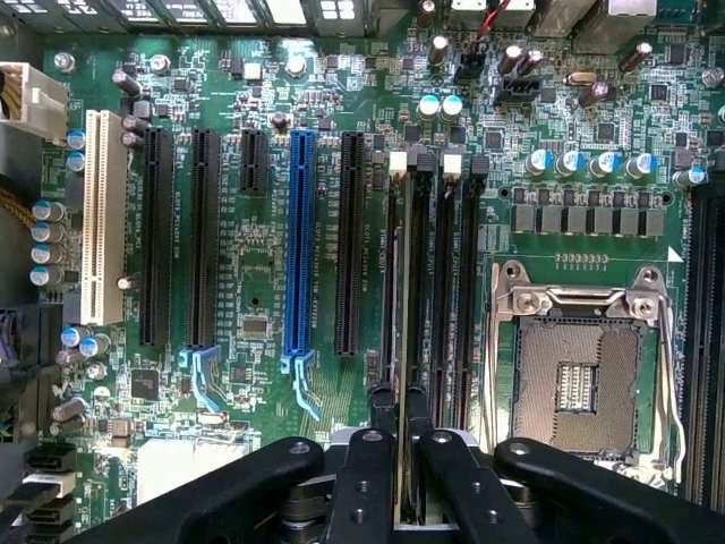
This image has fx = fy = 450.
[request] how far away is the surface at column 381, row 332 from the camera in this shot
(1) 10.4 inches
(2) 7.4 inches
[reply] 2
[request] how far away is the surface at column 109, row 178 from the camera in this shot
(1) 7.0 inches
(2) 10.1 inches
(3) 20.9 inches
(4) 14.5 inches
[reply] 1
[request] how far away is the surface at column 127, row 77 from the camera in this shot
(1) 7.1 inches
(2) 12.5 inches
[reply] 1
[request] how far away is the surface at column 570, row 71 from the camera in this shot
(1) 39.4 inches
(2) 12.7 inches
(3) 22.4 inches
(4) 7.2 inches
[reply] 4
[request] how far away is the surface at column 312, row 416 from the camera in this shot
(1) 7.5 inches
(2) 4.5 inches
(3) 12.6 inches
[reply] 1
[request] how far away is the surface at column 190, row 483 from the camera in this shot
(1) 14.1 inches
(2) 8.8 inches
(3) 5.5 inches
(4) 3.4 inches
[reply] 4
